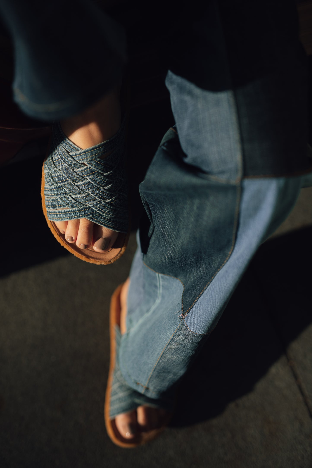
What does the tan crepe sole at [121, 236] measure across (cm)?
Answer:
Edge to edge, the tan crepe sole at [121, 236] spans 10.2cm.
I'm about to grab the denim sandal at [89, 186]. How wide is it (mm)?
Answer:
The width across the denim sandal at [89, 186] works out to 92mm.
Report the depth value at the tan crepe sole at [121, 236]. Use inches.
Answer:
Along the camera's viewing axis, the tan crepe sole at [121, 236] is 15.2in out.
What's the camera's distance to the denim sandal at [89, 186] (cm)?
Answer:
The camera is separated from the denim sandal at [89, 186] by 34.7cm.
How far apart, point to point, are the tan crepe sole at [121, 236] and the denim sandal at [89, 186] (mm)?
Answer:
The 3D distance between the tan crepe sole at [121, 236] and the denim sandal at [89, 186] comes to 72mm.
